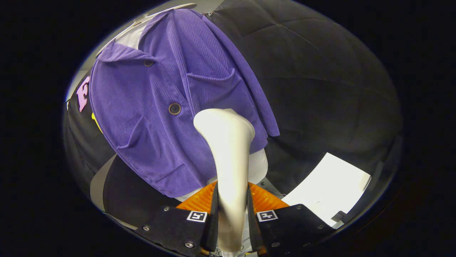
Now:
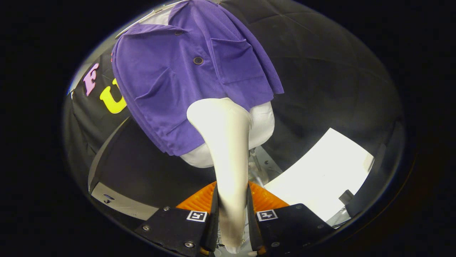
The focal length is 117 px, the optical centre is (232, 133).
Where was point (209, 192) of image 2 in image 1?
on the gripper
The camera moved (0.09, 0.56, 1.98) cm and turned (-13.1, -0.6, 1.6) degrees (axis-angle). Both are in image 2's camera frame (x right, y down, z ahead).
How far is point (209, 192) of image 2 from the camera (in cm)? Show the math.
Match in image 1: it moves with the camera, so can't triangulate
Depth ≈ 11.3 cm
